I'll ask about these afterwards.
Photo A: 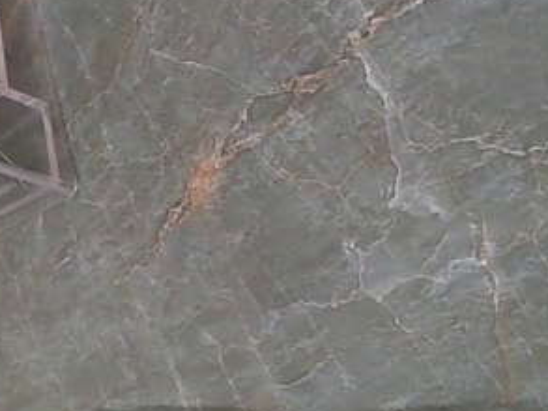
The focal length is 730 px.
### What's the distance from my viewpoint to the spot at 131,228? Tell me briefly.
It's about 23.8 centimetres away.

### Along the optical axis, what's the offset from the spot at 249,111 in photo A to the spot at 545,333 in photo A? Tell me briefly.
Something like -4.0 centimetres.

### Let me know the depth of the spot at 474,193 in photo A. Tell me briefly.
Roughly 17.3 centimetres.

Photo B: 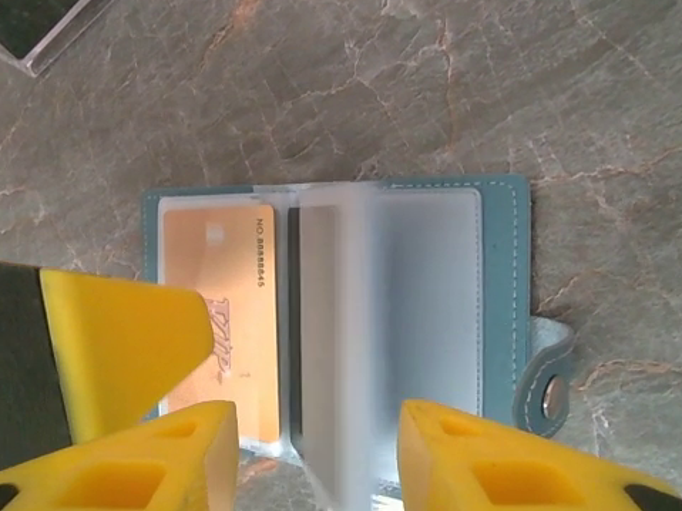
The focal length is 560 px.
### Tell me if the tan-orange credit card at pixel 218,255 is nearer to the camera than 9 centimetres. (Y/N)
N.

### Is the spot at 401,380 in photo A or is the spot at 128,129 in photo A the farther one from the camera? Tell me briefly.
It would be the spot at 128,129 in photo A.

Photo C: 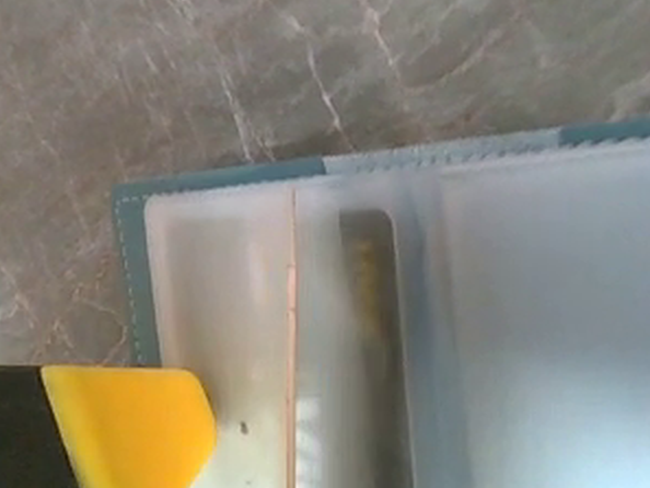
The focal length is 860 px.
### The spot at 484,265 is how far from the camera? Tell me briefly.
Roughly 12.3 centimetres from the viewpoint.

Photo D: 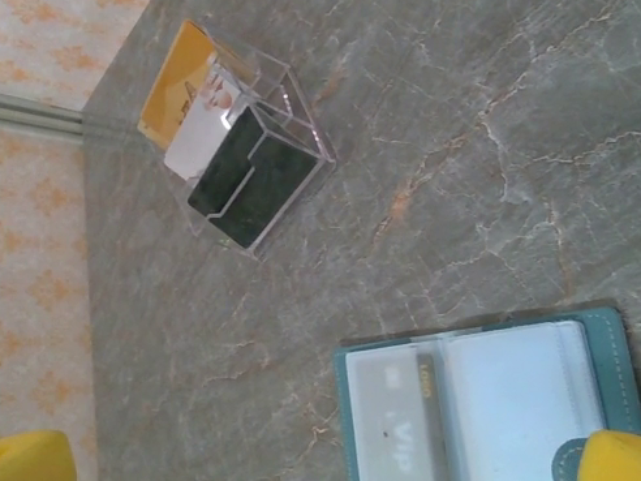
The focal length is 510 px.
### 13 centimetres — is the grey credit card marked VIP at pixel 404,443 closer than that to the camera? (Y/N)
N.

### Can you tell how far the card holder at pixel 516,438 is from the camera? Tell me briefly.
That's 20.5 centimetres.

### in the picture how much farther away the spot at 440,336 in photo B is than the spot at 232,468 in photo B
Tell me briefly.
It's 8.2 centimetres deeper.

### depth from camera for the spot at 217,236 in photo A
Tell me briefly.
It's about 21.7 centimetres away.

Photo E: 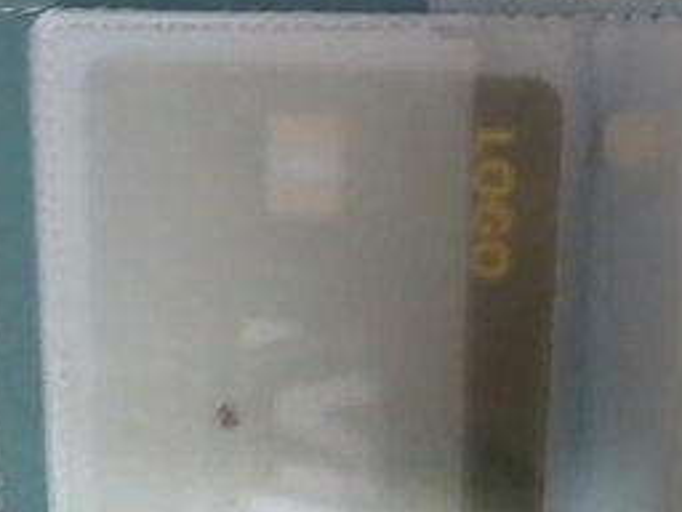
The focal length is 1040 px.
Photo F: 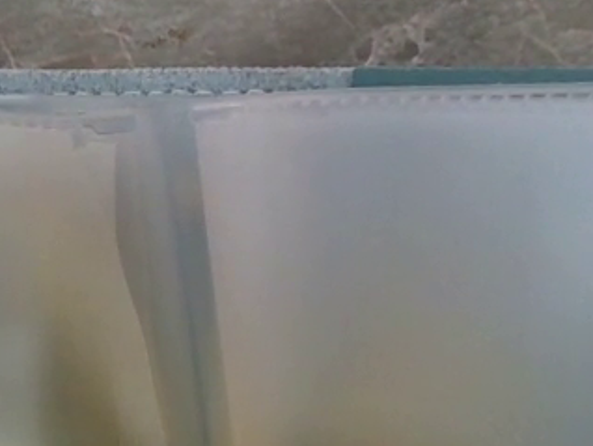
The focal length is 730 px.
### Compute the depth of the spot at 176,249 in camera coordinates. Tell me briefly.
8.4 centimetres, roughly.

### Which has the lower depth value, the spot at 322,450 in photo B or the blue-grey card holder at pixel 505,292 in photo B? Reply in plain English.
Should be the blue-grey card holder at pixel 505,292 in photo B.

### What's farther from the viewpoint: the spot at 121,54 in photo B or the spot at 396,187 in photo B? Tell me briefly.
I'd go with the spot at 121,54 in photo B.

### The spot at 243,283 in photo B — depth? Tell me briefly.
It's roughly 20.6 centimetres from the lens.

